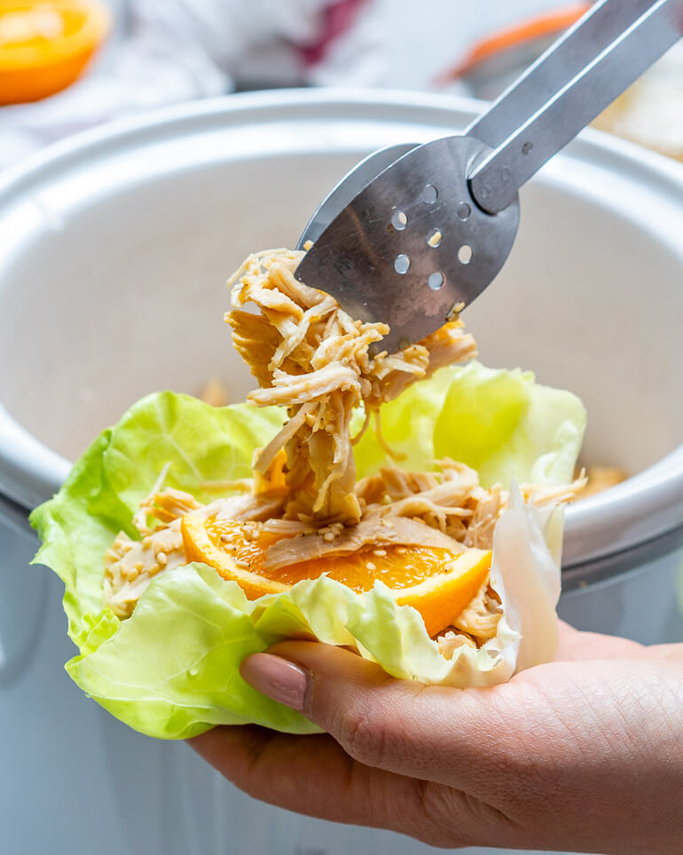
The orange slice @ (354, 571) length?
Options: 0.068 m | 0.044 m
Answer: 0.068 m
